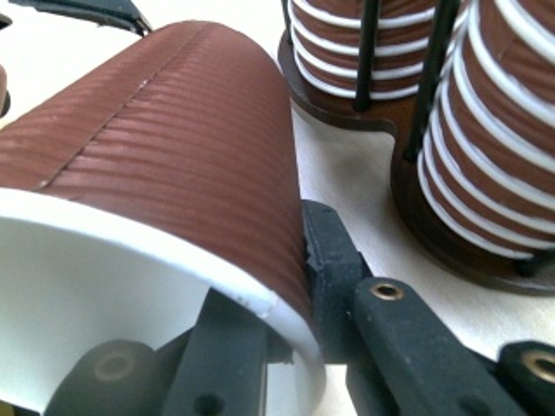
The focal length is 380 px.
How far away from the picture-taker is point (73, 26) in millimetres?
279

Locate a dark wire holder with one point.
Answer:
(429,84)

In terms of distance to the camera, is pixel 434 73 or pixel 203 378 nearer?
pixel 203 378

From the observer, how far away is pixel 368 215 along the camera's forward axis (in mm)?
182

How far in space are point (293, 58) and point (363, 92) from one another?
0.054 metres

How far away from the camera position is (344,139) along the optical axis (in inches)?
7.96

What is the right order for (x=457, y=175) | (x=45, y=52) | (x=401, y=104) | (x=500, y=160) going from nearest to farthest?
(x=500, y=160)
(x=457, y=175)
(x=401, y=104)
(x=45, y=52)

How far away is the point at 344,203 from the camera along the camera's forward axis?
0.611ft

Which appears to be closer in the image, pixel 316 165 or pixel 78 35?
pixel 316 165

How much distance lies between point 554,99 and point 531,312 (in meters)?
0.100

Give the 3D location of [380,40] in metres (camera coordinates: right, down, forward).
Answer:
(0.043, -0.071, 0.161)

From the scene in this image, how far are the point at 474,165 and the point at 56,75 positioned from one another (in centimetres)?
26.9

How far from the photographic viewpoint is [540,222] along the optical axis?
0.124 metres

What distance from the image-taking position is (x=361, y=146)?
0.199 m

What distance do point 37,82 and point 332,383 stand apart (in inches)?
10.72

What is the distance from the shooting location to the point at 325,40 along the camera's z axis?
17.1cm

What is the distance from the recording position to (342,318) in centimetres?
7.4

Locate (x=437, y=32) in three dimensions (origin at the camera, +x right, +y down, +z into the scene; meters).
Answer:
(0.050, -0.055, 0.120)
